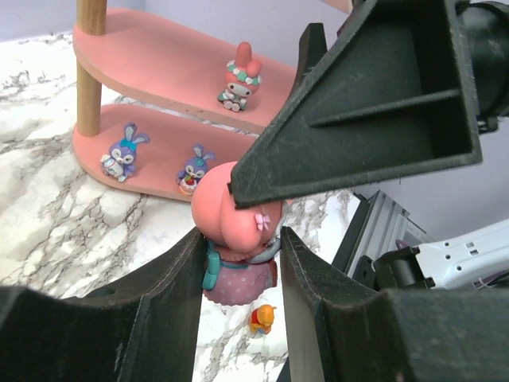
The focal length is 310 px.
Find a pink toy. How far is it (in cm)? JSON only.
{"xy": [244, 243], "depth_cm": 11.0}
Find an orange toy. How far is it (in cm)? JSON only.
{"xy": [262, 316], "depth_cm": 40.8}
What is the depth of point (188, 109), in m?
0.36
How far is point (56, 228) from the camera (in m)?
0.41
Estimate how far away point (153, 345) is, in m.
0.07
